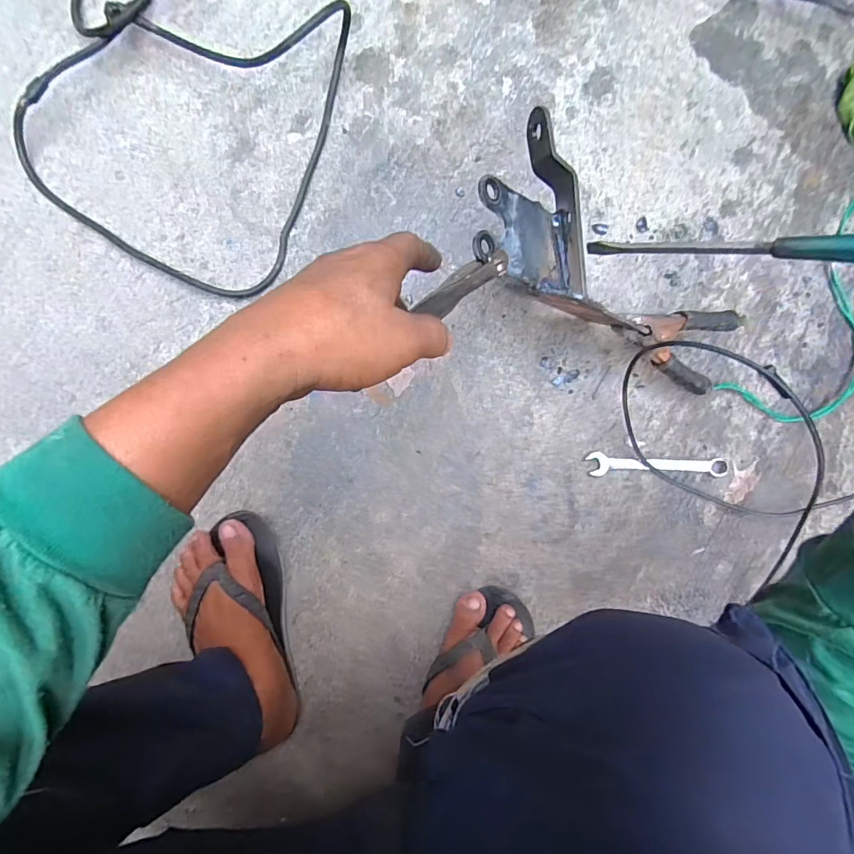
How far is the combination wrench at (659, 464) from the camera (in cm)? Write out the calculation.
Opposite edges: (584, 461), (727, 462)
Actual span parallel to the image plane ≈ 16.3 cm
Apparent span = sqrt((727 - 584)^2 + (462 - 461)^2) = 143 px
Focal length ≈ 470 px
Depth = focal length * actual span / apparent span = 470 * 16.3 / 143 = 53.6 cm
